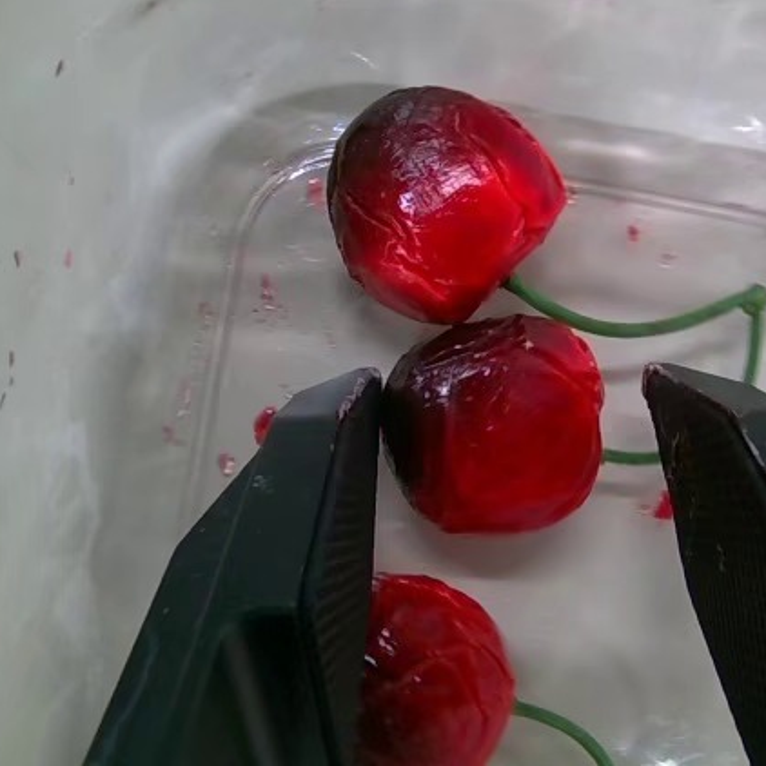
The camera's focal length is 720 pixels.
The estimated width of the red cherry seen at [445, 193] is 3 cm.
The green stem seen at [521, 710] and the red cherry seen at [445, 193] sit about 8 cm from each other.
The red cherry seen at [445, 193] is at a depth of 9 cm.
